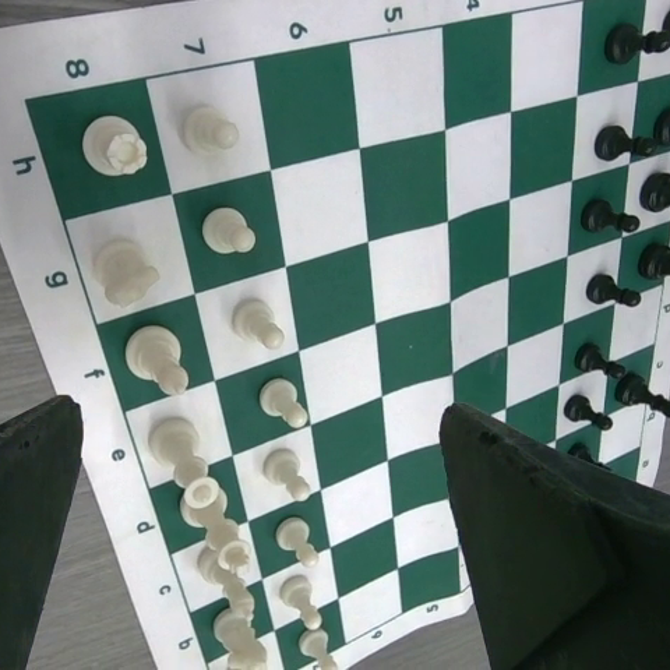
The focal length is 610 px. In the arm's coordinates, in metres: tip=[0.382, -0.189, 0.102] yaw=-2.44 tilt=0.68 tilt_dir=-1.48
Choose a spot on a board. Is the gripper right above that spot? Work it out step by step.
Board: at (411, 175)
Spot straight below the gripper: (168, 320)
Gap right in the image ≈ 0.100 m
Gap up in the image ≈ 0.048 m
Image right, in the arm's axes = (cos(yaw), sin(yaw)) = (cos(-2.44), sin(-2.44)) = (-0.764, -0.645)
Image up, in the arm's axes = (-sin(yaw), cos(yaw)) = (0.645, -0.764)
Move = gap right * image right + gap up * image up = 0.100 * (-0.764, -0.645) + 0.048 * (0.645, -0.764) = (-0.045, -0.101) m
Goal = tip + move = (0.382, -0.189) + (-0.045, -0.101) = (0.337, -0.290) m
Length of the move = sqrt((-0.045)^2 + (-0.101)^2) = 0.111 m
Lined up (within 0.02 m)? 0.111 >= 0.02, so no
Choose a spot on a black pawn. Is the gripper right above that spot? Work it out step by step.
Black pawn: at (603, 292)
Spot straight below the gripper: (168, 320)
Gap right in the image ≈ 0.225 m
Gap up in the image ≈ -0.012 m (measured in the arm's xy plane; from this camera angle, the point appears above the landing spot)
Image right, in the arm's axes = (cos(yaw), sin(yaw)) = (cos(-2.44), sin(-2.44)) = (-0.764, -0.645)
Image up, in the arm's axes = (-sin(yaw), cos(yaw)) = (0.645, -0.764)
Move = gap right * image right + gap up * image up = 0.225 * (-0.764, -0.645) + (-0.012) * (0.645, -0.764) = (-0.180, -0.136) m
Goal = tip + move = (0.382, -0.189) + (-0.180, -0.136) = (0.202, -0.325) m
Length of the move = sqrt((-0.180)^2 + (-0.136)^2) = 0.226 m
Lined up (within 0.02 m)? 0.226 >= 0.02, so no
